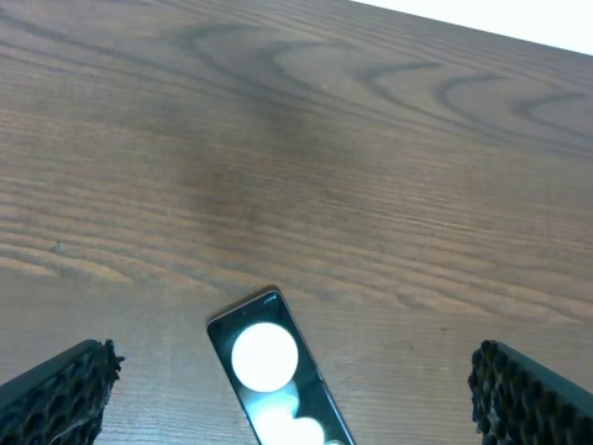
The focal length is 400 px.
Along the gripper's pointing direction, would the phone @ <284, 396> lie beyond a 2.8 inches advance?
Answer:
yes
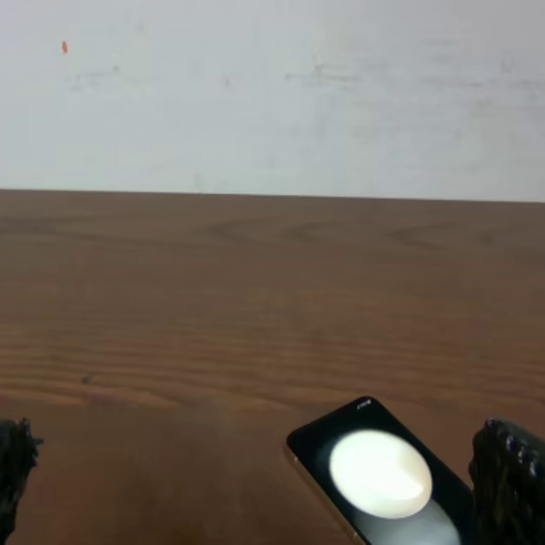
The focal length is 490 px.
Along the gripper's pointing direction, would the phone @ <395, 494> lie beyond a 9 inches advance?
Answer:
no
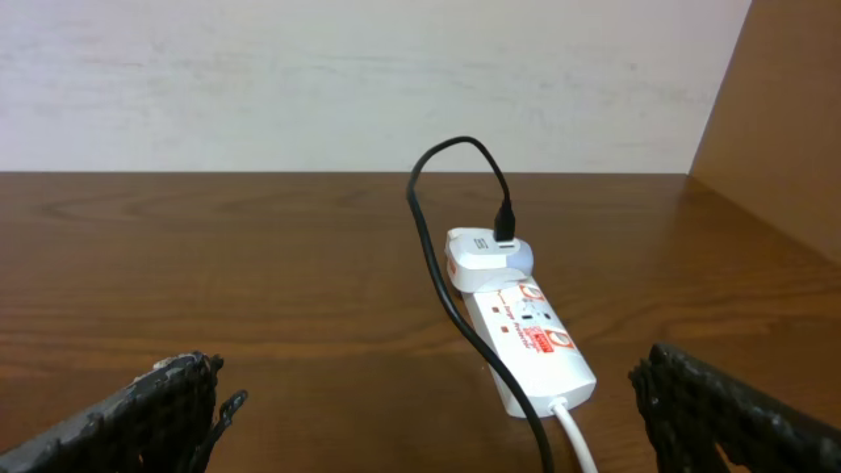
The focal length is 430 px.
Along the gripper's pointing direction, would the white adapter @ <518, 326> lie beyond a 10 inches advance?
Answer:
no
